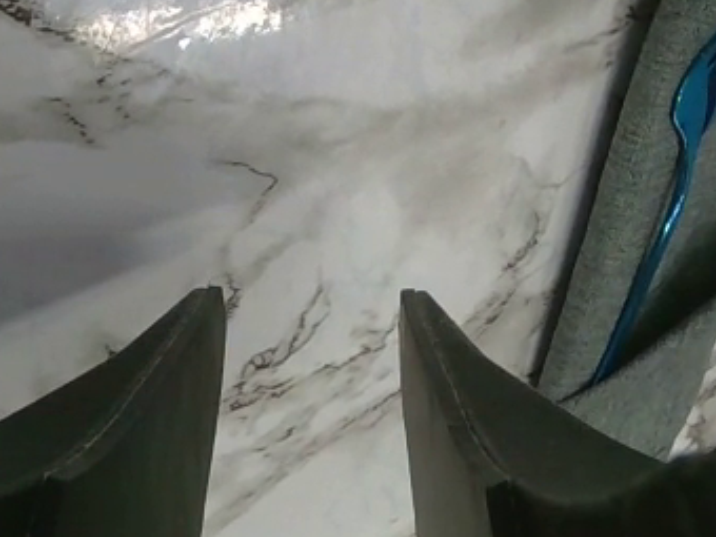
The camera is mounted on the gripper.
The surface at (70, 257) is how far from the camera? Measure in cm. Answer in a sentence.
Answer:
The range from the camera to the surface at (70, 257) is 14.8 cm.
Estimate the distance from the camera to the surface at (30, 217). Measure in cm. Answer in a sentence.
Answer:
Relative to the camera, the surface at (30, 217) sits at a depth of 13.9 cm.
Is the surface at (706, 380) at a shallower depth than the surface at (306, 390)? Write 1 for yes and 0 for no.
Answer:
0
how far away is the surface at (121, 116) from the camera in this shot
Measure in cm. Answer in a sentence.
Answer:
Relative to the camera, the surface at (121, 116) sits at a depth of 14.0 cm.
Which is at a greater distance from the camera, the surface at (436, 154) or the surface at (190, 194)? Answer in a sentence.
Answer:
Of the surface at (436, 154) and the surface at (190, 194), the one with the larger depth is the surface at (436, 154).
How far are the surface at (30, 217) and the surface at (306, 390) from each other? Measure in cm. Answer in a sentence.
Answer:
Going straight from the surface at (30, 217) to the surface at (306, 390) covers 9.3 cm.
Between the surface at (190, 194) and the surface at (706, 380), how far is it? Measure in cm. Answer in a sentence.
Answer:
distance from the surface at (706, 380) to the surface at (190, 194) is roughly 32.7 cm
